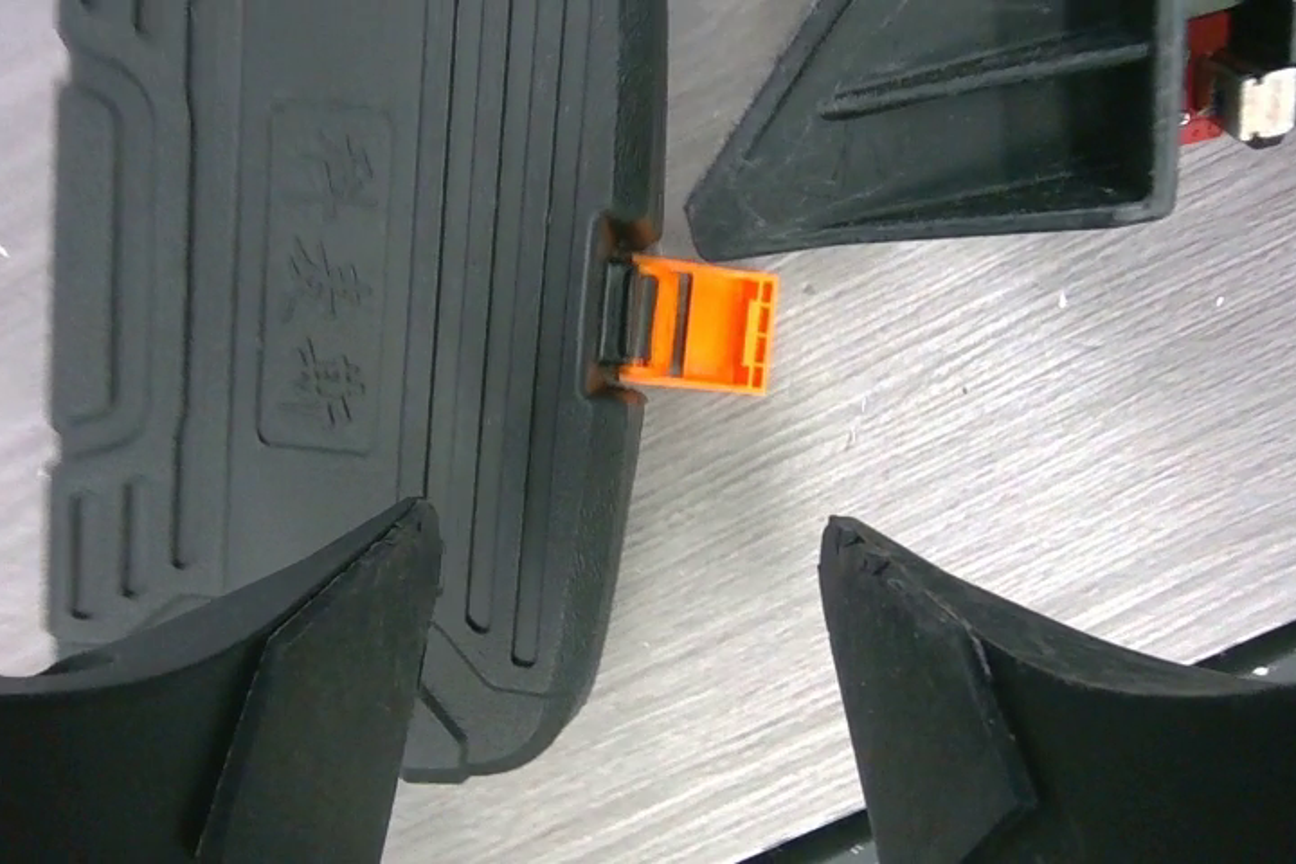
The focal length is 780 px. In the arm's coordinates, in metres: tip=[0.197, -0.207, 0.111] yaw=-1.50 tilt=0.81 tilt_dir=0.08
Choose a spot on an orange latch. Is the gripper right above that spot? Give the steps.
Orange latch: at (715, 301)
Spot straight below the gripper: (633, 495)
Offset right in the image ≈ 0.025 m
Offset up in the image ≈ 0.053 m
Image right, in the arm's axes = (cos(yaw), sin(yaw)) = (cos(-1.50), sin(-1.50)) = (0.071, -0.997)
Image up, in the arm's axes = (-sin(yaw), cos(yaw)) = (0.997, 0.071)
Move = offset right × image right + offset up × image up = 0.025 × (0.071, -0.997) + 0.053 × (0.997, 0.071) = (0.055, -0.021) m
Goal = tip + move = (0.197, -0.207) + (0.055, -0.021) = (0.252, -0.228) m
Length of the move = √(0.055² + (-0.021)²) = 0.059 m
Lined up (within 0.02 m)? 0.059 ≥ 0.02, so no
